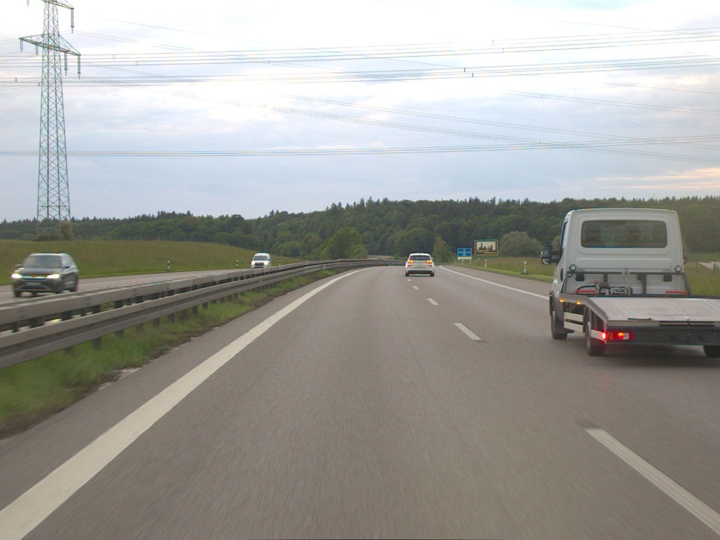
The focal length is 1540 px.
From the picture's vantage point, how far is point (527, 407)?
48.7 ft

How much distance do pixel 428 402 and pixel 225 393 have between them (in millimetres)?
2260

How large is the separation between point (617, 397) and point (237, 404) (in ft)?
13.0

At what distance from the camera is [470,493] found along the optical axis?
9666 mm

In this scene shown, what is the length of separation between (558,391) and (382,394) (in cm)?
194

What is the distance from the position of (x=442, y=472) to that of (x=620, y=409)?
4702 millimetres

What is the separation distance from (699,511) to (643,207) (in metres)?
14.8

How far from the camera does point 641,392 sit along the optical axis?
16.6m

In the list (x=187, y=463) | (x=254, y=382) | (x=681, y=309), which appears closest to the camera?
(x=187, y=463)

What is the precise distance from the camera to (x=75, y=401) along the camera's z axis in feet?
47.9

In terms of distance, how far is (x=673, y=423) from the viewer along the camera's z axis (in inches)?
539

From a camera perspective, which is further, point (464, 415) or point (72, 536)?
point (464, 415)

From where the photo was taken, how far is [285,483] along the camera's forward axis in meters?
9.99

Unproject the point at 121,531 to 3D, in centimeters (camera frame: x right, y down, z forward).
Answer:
(-129, 140, 833)

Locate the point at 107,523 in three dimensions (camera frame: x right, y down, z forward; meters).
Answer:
(-1.39, 1.39, 8.49)

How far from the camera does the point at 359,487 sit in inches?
385

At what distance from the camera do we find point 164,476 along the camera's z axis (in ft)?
33.5

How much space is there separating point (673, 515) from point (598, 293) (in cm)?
1469

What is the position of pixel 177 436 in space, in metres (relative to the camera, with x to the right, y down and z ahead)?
(-1.46, 1.32, 12.33)

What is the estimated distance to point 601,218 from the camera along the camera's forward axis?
2352 cm

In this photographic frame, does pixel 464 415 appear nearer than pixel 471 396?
Yes

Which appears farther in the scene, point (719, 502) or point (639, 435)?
point (639, 435)

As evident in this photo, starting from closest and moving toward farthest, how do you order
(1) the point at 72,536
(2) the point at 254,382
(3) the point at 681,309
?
1. (1) the point at 72,536
2. (2) the point at 254,382
3. (3) the point at 681,309
